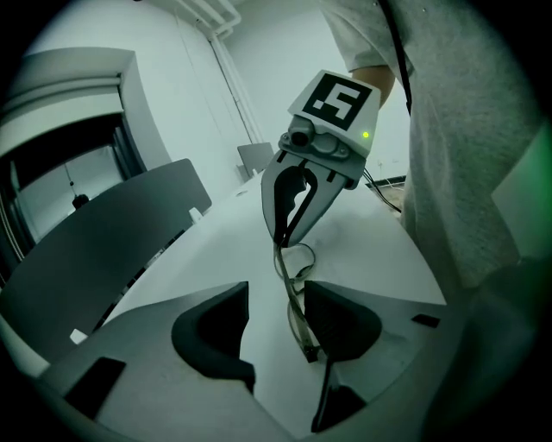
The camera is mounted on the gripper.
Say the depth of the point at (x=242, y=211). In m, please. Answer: Somewhere near 0.403 m.
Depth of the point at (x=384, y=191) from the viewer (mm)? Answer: 1391 mm, roughly.
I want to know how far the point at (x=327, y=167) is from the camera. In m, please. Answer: The camera is 0.134 m from the point at (x=327, y=167).
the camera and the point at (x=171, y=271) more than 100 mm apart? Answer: Yes
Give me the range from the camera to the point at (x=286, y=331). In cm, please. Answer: The point at (x=286, y=331) sits about 9.8 cm away.
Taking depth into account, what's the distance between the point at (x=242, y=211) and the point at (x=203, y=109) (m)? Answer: Somewhere around 0.919 m.
